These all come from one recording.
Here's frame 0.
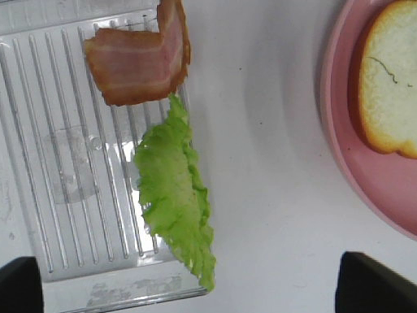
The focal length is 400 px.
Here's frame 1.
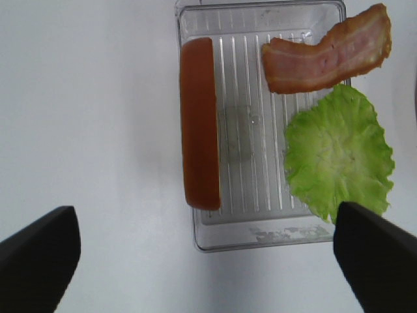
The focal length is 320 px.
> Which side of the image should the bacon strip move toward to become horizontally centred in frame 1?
left
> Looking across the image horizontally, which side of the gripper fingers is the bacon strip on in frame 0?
left
